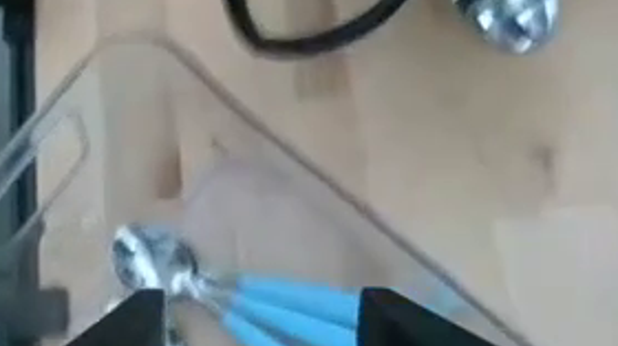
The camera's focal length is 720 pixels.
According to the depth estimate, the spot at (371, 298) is 10.5 cm from the camera.
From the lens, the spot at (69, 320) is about 36.2 cm away.
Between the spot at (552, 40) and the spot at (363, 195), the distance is 10.5 cm.
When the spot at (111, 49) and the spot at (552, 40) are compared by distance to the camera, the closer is the spot at (552, 40).
